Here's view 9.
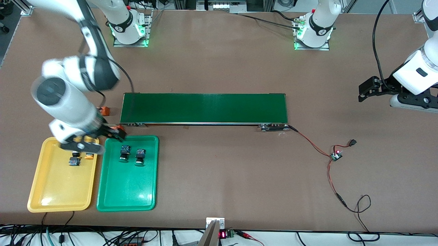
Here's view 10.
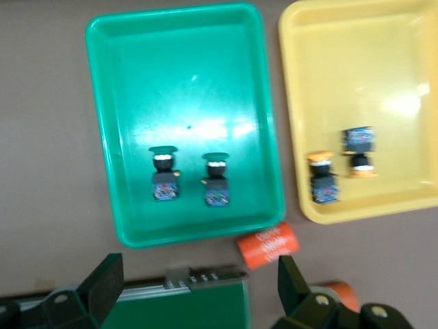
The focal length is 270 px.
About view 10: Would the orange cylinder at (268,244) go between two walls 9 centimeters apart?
Yes.
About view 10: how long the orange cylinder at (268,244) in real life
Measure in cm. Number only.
8.4
